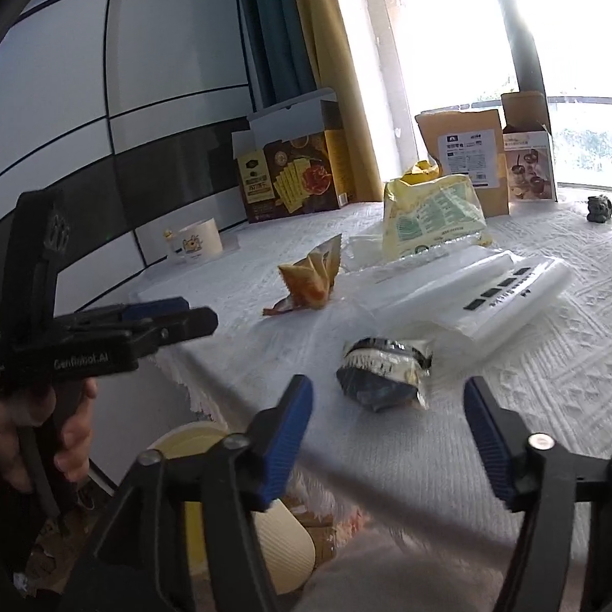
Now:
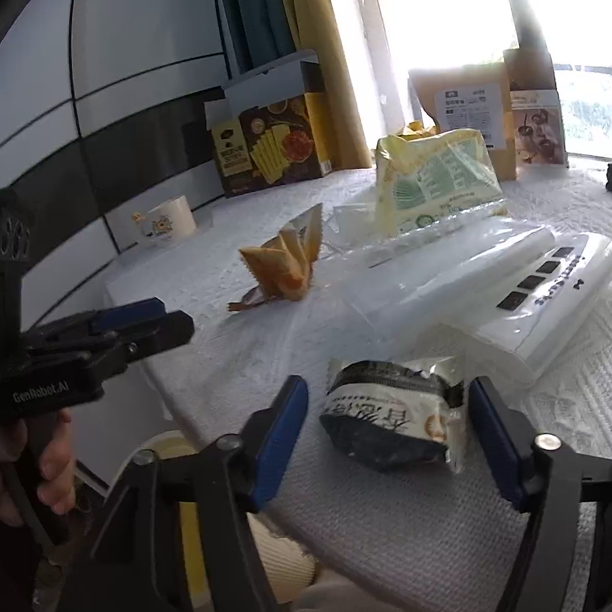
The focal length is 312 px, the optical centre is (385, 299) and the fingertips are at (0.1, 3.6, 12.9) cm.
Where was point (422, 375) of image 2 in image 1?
[405, 348]
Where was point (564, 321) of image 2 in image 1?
[512, 318]
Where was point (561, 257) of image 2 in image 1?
[518, 275]
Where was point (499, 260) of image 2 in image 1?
[466, 276]
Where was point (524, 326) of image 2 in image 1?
[479, 320]
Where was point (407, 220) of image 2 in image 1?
[407, 249]
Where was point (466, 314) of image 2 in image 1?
[441, 313]
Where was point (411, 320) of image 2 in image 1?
[401, 314]
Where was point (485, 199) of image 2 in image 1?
[471, 232]
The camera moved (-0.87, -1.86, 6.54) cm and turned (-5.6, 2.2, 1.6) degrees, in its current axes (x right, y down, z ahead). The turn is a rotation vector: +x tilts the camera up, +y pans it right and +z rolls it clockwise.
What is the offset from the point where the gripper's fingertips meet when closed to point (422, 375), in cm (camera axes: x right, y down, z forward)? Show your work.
Same point in image 1: (405, 348)
Lens distortion: small
With the camera's turn undone = (405, 348) rotated by (5.6, -2.2, -1.6) degrees = (394, 317)
Disparity in y = 317 − 375 = -58 px
Pixels from centre = 317 − 299 = 18 px
Depth = (focal length × move down − pixels from centre × move ahead) ÷ disparity = (312 × (-1.86) − 18 × 6.54) ÷ (-58) = (-580.32 − 117.72) ÷ (-58) = -698.04 ÷ (-58) = 12.0 cm
Right of the camera = (x − centre x) × depth ÷ focal length = (422 − 385) × 12.0 ÷ 312 = 1.4 cm
Down from the camera = (y − centre y) × depth ÷ focal length = (375 − 299) × 12.0 ÷ 312 = 2.9 cm
From the fingertips = (right, down, depth) − fingertips = (1.4, 2.9, 12.0) − (0.1, 3.6, 12.9) = (1.3, -0.7, -0.9) cm
Between the fingers? yes
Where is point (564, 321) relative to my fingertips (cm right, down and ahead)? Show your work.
Same point in image 1: (512, 318)
Lens distortion: too large to triangulate
Depth ≈ 11.9 cm
Right of the camera ≈ 7.8 cm
Down from the camera ≈ 0.9 cm
From the fingertips = (right, down, depth) − fingertips = (7.8, 0.9, 11.9) − (0.1, 3.6, 12.9) = (7.7, -2.7, -1.0) cm
Between the fingers? no
